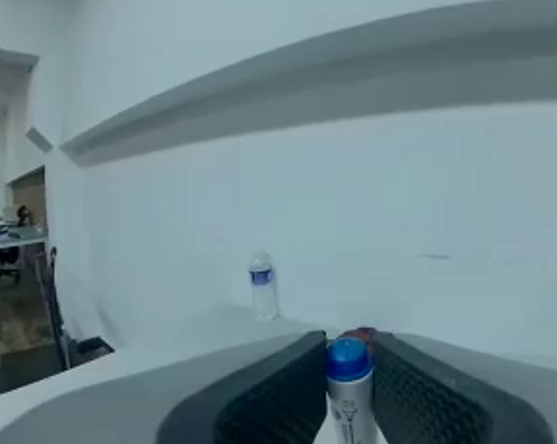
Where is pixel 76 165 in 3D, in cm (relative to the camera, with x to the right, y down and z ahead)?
(-128.2, -32.6, 171.4)

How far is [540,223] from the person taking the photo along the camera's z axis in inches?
16.46

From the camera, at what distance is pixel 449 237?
53.6cm

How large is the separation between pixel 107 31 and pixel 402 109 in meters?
1.350

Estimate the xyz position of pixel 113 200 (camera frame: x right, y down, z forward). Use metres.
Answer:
(-0.838, -0.096, 1.440)

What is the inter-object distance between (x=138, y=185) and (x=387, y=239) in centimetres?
107.5

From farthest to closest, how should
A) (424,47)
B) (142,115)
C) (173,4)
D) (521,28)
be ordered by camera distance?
1. (142,115)
2. (173,4)
3. (424,47)
4. (521,28)

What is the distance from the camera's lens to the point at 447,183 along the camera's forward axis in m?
0.521

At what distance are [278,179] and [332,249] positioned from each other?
23.5 centimetres

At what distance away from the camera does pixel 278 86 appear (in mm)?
739

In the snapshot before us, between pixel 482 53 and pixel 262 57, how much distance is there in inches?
18.51

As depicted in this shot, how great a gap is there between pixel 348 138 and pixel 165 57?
629 mm

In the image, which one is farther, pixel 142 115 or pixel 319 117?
pixel 142 115

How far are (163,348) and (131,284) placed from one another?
849mm

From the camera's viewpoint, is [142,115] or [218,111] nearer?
[218,111]

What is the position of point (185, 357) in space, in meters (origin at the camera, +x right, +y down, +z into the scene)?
(-0.223, 0.316, 0.665)

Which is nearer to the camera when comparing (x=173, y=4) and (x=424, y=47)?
(x=424, y=47)

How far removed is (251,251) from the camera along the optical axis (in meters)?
0.879

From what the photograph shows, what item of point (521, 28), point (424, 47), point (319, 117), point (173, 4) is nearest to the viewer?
point (521, 28)

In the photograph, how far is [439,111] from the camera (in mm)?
506

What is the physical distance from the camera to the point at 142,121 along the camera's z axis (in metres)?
1.174

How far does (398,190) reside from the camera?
0.587 metres

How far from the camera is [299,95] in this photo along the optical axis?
0.704m
